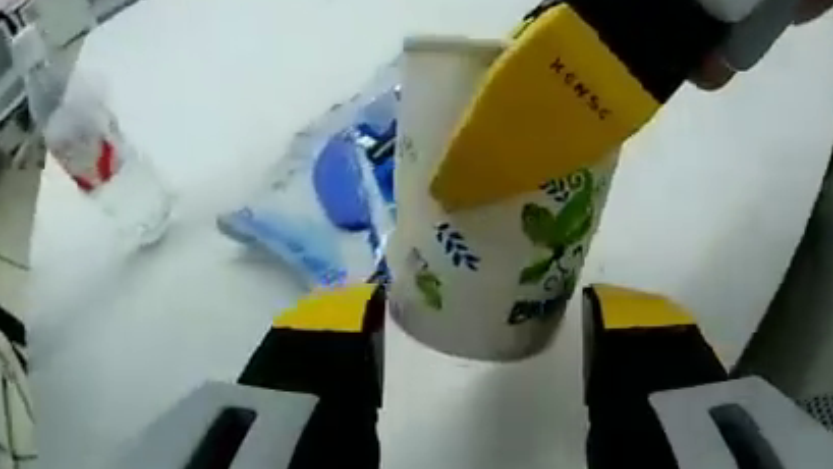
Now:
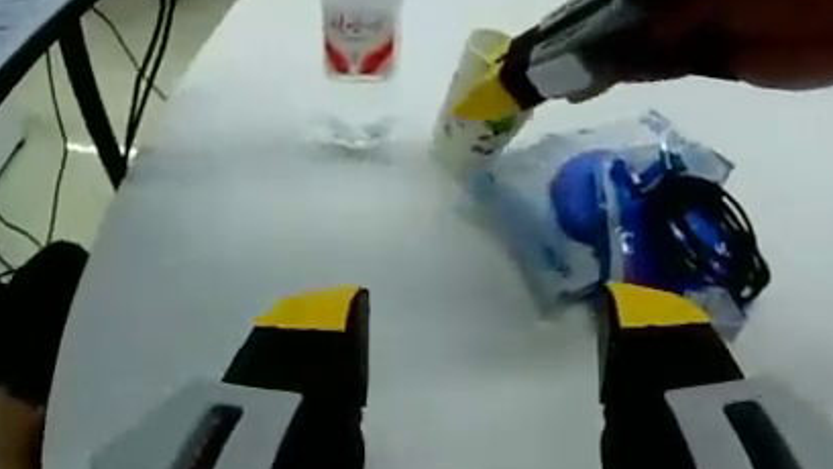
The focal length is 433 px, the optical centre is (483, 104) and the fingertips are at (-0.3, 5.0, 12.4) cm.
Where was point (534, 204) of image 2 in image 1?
[303, 216]
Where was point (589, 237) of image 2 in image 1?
[363, 223]
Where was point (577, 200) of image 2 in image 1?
[341, 190]
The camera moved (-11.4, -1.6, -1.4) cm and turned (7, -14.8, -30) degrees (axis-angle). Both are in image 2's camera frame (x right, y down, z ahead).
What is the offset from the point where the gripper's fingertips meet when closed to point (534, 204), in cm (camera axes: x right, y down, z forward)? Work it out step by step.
Same point in image 1: (303, 216)
Lens distortion: too large to triangulate
Depth ≈ 27.9 cm
Right of the camera ≈ 3.4 cm
Down from the camera ≈ 6.6 cm
Offset = (right, down, depth) - fingertips = (3.4, 6.6, 27.9) - (-0.3, 5.0, 12.4) = (3.7, 1.6, 15.5) cm
Between the fingers? no
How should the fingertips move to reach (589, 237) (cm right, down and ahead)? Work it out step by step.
Same point in image 1: (363, 223)
Lens distortion: too large to triangulate
Depth ≈ 26.3 cm
Right of the camera ≈ 6.8 cm
Down from the camera ≈ 8.5 cm
Offset = (right, down, depth) - fingertips = (6.8, 8.5, 26.3) - (-0.3, 5.0, 12.4) = (7.1, 3.5, 13.9) cm
Between the fingers? no
